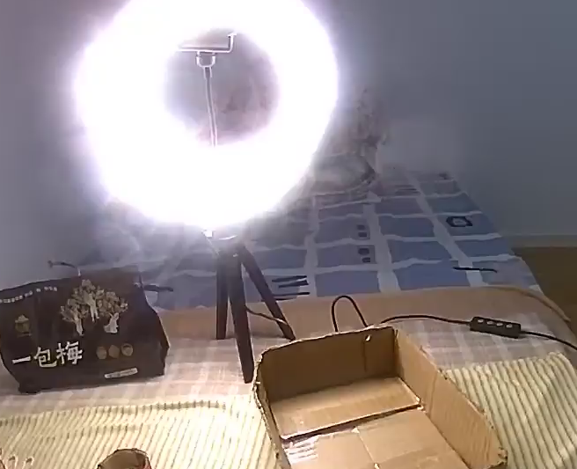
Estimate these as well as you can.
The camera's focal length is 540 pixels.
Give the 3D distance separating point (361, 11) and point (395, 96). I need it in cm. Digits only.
33.0
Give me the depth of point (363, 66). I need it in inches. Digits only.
71.9
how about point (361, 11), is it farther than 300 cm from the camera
No.
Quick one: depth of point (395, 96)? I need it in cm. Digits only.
184.4
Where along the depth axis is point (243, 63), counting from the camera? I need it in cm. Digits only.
60.2
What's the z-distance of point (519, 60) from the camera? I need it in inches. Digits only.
68.8
